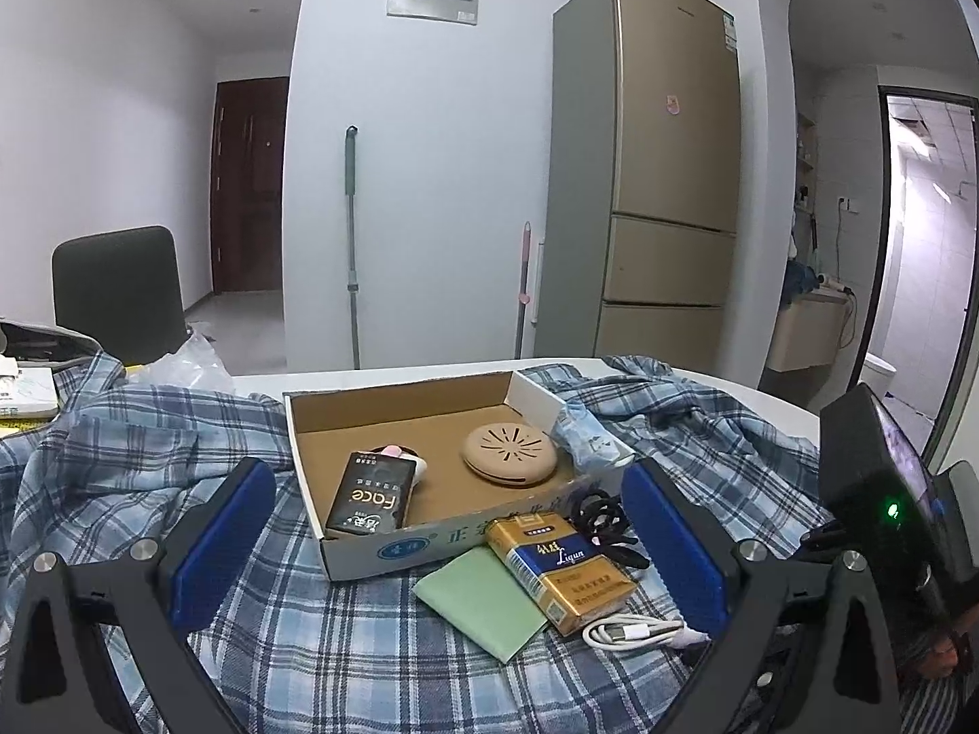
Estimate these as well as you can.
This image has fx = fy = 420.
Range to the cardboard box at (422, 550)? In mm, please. 227 millimeters or so.
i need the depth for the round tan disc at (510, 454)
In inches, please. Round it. It's 13 inches away.
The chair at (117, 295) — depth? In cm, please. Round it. Approximately 77 centimeters.
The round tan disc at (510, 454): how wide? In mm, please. I'd estimate 81 millimeters.
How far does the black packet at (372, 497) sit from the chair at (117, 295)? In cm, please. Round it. About 93 centimeters apart.
